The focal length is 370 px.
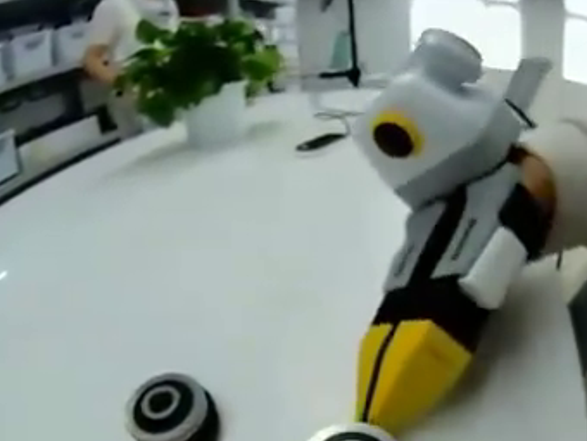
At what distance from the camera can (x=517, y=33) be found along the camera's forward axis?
4.015 metres

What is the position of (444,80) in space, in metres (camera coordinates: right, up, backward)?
(0.071, 0.073, -0.164)

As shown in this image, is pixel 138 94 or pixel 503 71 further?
pixel 503 71

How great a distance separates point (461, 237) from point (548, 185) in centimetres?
6.7

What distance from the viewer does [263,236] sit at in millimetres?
329

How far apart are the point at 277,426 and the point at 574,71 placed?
5.804m

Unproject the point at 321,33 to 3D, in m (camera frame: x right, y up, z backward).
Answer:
(0.309, 2.705, -4.817)

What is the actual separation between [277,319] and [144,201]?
350mm

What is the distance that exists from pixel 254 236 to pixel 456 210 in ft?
0.633

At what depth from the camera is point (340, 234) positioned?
0.314m

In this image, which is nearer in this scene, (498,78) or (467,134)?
(467,134)

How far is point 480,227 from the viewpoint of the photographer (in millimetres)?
144

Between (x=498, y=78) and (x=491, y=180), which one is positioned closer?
(x=491, y=180)

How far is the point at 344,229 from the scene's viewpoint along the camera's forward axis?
0.322 meters

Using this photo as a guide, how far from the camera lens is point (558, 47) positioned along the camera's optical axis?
3788mm

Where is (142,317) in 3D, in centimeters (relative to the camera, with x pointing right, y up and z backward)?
(-10.9, -6.3, -24.0)

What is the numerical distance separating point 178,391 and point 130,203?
407 mm

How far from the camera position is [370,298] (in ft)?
0.745

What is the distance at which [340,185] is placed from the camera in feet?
1.401

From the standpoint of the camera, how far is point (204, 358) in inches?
7.69

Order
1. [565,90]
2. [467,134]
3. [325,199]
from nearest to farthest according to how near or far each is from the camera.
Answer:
[467,134] → [325,199] → [565,90]

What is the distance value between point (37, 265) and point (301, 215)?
1.050 feet

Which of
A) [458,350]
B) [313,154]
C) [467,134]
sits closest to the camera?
[458,350]
